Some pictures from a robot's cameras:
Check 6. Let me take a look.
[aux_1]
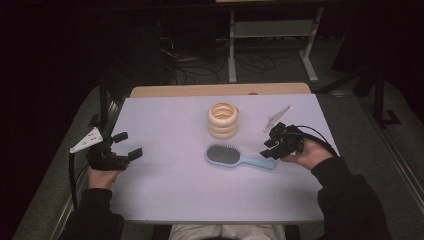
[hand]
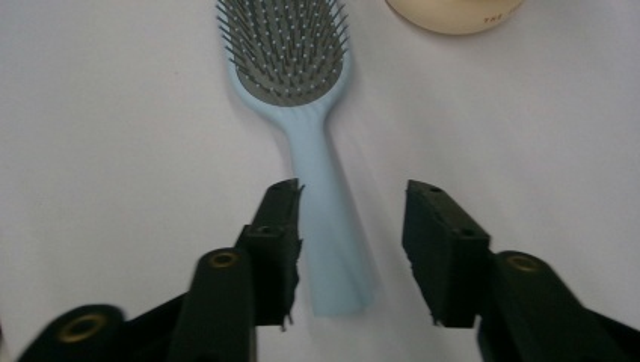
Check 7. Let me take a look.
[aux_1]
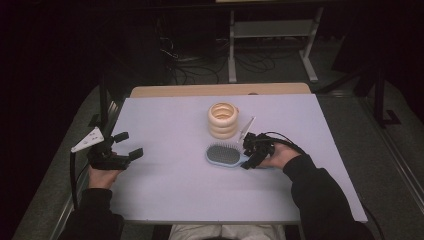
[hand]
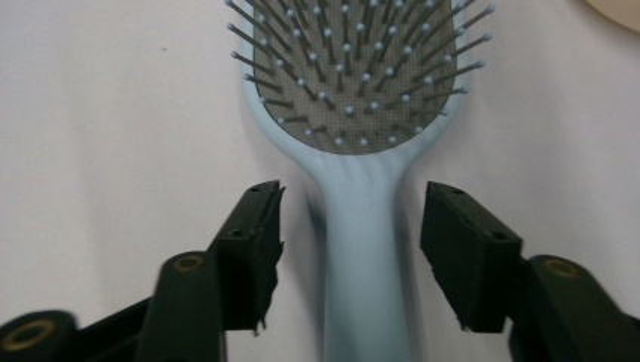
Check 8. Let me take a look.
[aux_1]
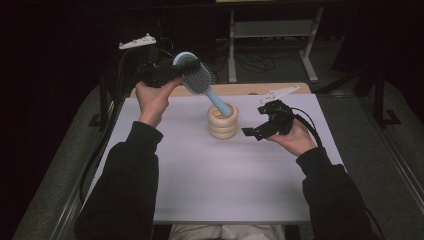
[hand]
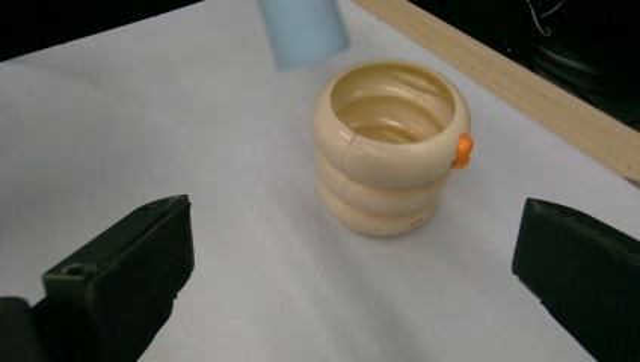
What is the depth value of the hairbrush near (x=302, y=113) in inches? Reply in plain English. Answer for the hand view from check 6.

Along the camera's viewing axis, the hairbrush near (x=302, y=113) is 7.3 inches out.

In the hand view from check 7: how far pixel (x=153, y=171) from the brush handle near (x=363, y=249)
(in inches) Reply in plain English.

Straight-line distance, pixel (x=153, y=171) to the brush handle near (x=363, y=249): 3.3 inches.

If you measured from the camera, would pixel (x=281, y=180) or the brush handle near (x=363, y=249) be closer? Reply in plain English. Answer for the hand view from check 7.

Comparing pixel (x=281, y=180) with the brush handle near (x=363, y=249), the nearer to the camera is the brush handle near (x=363, y=249).

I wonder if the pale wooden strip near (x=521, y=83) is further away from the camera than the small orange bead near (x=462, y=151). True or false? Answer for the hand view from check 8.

true

